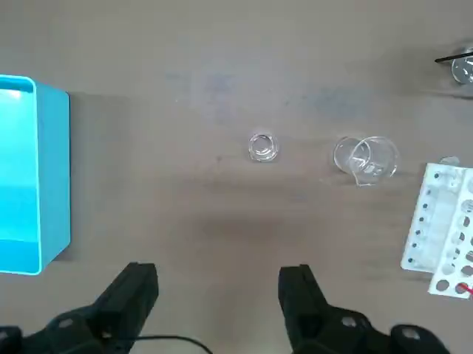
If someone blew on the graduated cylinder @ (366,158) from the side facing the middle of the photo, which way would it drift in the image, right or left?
Right
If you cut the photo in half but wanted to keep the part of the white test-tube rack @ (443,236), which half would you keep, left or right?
Right
